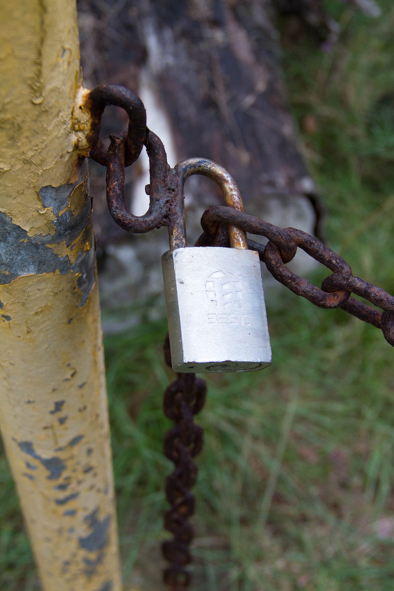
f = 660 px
<question>Determine the length of the silver padlock seen at 216,295. Report lengths in mm. Roughly is fine. Reply in plain English.</question>
<answer>Maybe 80 millimeters.</answer>
<question>how wide is the silver padlock seen at 216,295, more than 66 millimeters?</question>
<answer>no</answer>
